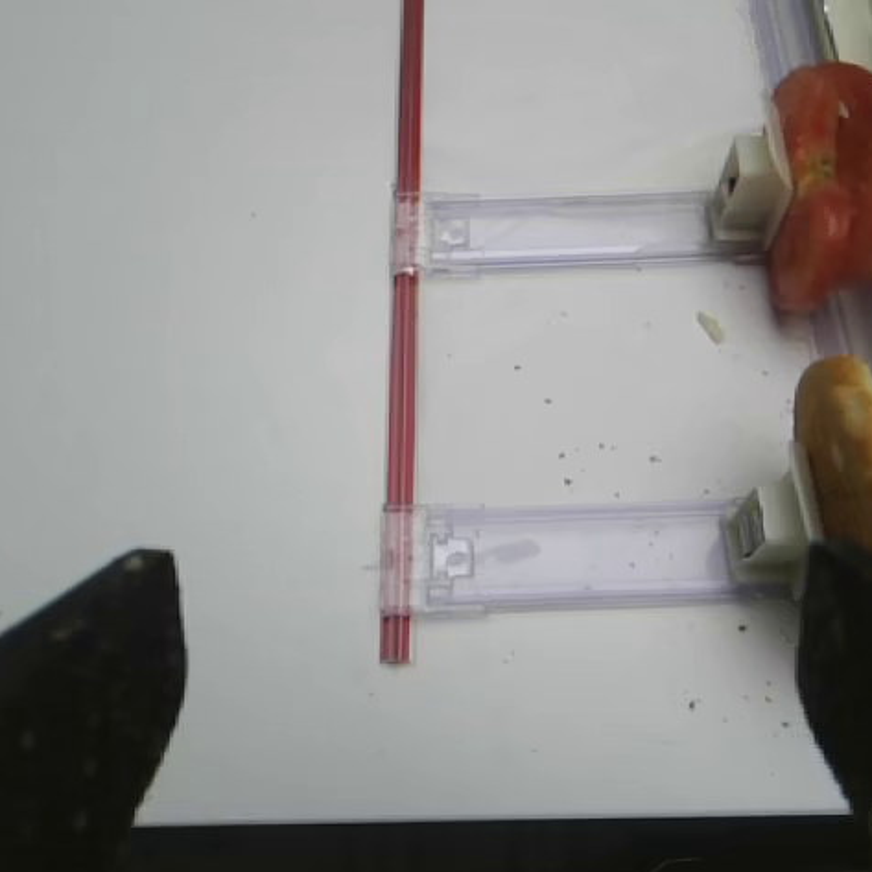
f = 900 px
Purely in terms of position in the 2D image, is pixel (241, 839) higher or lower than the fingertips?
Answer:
lower
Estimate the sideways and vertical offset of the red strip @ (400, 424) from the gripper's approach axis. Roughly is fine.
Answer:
left by 3 centimetres, down by 6 centimetres
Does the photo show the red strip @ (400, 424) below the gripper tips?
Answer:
no
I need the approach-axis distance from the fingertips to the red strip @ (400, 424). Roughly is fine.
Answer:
roughly 21 centimetres
